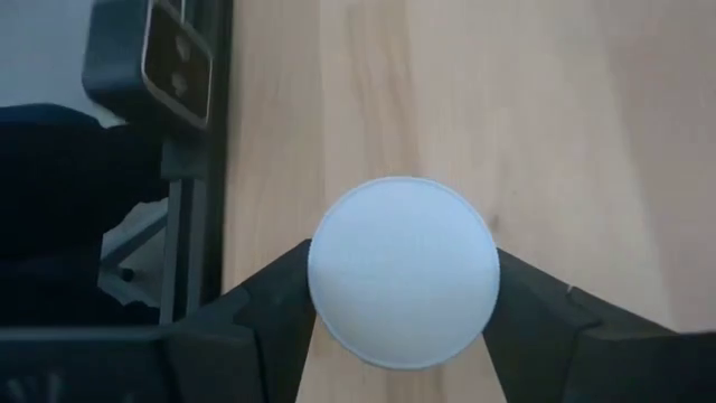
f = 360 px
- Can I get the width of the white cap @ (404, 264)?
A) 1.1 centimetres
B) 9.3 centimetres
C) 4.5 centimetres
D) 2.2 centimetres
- C
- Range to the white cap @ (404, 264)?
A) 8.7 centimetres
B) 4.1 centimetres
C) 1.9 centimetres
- A
